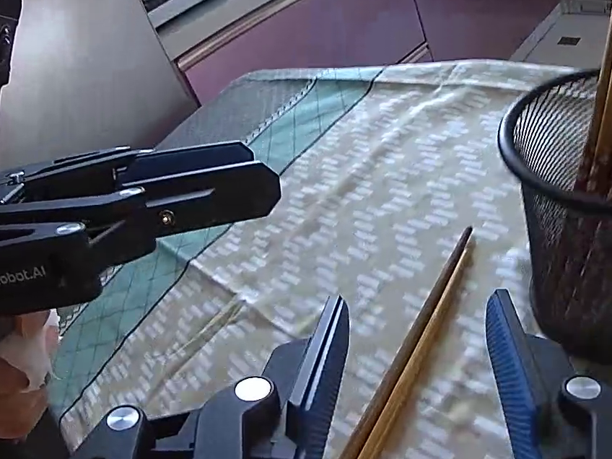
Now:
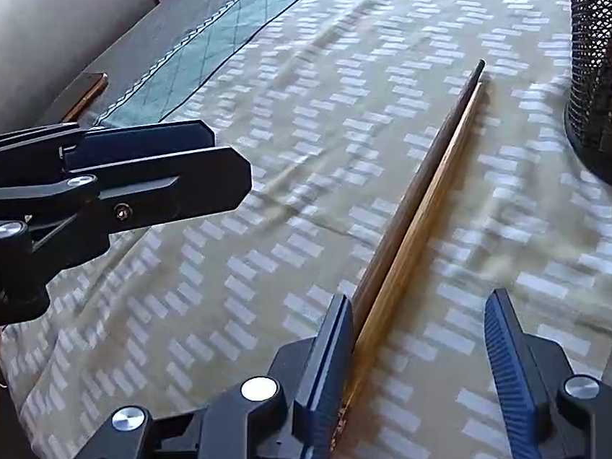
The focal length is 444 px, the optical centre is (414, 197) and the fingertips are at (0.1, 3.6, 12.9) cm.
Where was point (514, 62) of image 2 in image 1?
[497, 225]
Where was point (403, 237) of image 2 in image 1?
[398, 379]
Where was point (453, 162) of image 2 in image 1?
[440, 318]
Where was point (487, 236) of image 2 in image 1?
[456, 387]
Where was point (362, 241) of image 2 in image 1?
[367, 383]
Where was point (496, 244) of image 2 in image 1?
[462, 393]
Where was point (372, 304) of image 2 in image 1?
[371, 428]
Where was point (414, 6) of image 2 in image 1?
[421, 157]
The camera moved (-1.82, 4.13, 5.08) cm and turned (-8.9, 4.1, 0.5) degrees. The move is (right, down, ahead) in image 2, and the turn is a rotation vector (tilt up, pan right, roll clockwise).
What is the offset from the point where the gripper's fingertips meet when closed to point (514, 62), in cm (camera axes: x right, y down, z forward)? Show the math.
Match in image 1: (497, 225)
Lens distortion: too large to triangulate
Depth ~ 20.3 cm
Right of the camera ~ 4.8 cm
Down from the camera ~ -6.5 cm
Offset = (right, down, depth) - fingertips = (4.8, -6.5, 20.3) - (0.1, 3.6, 12.9) = (4.7, -10.1, 7.4) cm
Would closing now pinch that exact spot? no
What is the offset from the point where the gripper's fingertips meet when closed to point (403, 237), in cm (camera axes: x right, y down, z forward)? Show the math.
Match in image 1: (398, 379)
Lens distortion: too large to triangulate
Depth ~ 15.0 cm
Right of the camera = (x - centre x) * depth / focal length = (403 - 414) * 15.0 / 444 = -0.4 cm
Down from the camera = (y - centre y) * depth / focal length = (237 - 197) * 15.0 / 444 = 1.4 cm
Offset = (right, down, depth) - fingertips = (-0.4, 1.4, 15.0) - (0.1, 3.6, 12.9) = (-0.5, -2.2, 2.1) cm
Would closing now pinch that exact spot? no
